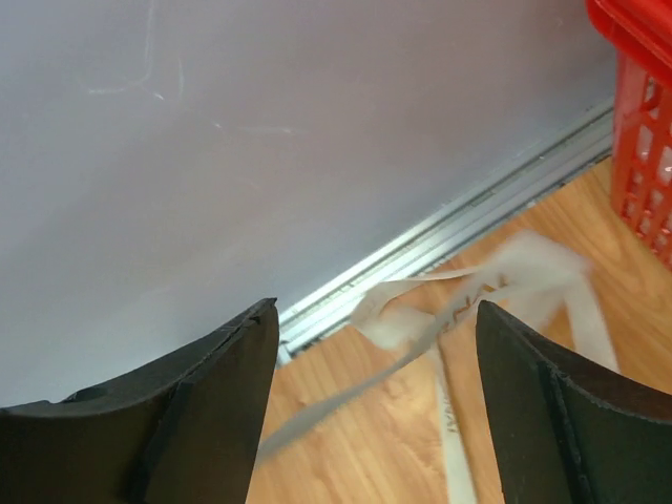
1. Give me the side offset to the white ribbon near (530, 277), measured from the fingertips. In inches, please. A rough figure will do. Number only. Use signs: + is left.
-5
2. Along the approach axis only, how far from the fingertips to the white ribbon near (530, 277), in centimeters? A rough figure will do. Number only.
13
